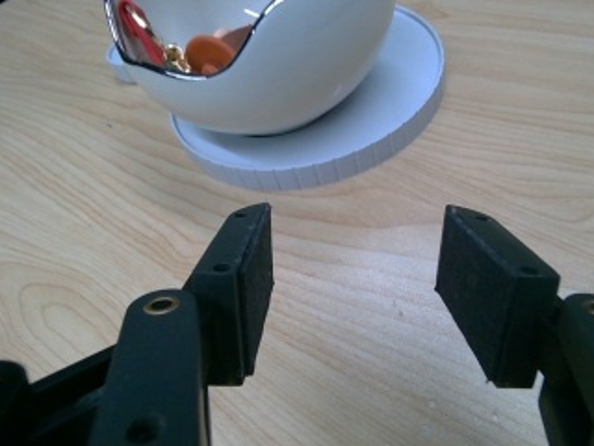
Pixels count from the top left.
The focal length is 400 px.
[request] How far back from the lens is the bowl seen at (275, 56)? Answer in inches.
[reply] 6.0 in
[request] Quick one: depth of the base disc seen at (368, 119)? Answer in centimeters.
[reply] 20.5 cm
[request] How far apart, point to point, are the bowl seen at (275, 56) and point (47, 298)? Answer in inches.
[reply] 6.4 in
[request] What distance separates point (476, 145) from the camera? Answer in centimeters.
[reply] 19.6 cm
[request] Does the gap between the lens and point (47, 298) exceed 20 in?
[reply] no
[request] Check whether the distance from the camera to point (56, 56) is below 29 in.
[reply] yes
